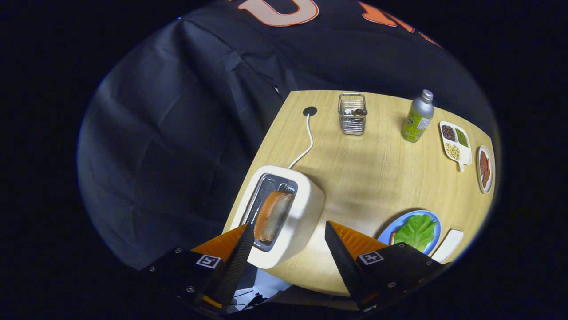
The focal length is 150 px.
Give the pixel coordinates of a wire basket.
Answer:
(349, 115)

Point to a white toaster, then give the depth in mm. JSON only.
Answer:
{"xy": [301, 209], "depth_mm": 228}

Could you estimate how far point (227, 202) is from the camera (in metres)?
0.768

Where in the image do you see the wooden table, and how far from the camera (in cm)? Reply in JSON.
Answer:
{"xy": [368, 178], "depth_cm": 34.7}

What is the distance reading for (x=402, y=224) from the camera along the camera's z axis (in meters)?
0.243

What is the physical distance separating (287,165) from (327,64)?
581 mm

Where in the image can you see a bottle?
[418, 118]

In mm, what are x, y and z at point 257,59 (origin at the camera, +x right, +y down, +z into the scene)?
(-174, -684, 594)

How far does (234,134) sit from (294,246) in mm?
755

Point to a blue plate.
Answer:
(437, 229)

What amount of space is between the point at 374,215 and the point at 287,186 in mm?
245

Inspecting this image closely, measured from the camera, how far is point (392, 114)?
0.378m

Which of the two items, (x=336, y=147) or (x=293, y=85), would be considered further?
(x=293, y=85)

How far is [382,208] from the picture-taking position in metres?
0.297

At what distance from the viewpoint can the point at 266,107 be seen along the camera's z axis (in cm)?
88.6

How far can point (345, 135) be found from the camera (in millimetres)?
424

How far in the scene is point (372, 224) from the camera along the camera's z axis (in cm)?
29.3

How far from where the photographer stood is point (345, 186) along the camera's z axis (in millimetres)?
367

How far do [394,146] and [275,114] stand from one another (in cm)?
80.7

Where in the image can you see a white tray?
[448,244]

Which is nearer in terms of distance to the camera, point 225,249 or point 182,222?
point 225,249

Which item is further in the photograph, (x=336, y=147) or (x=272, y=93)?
(x=272, y=93)

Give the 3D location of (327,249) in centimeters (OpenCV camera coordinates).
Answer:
(10.2, 24.9, 31.1)
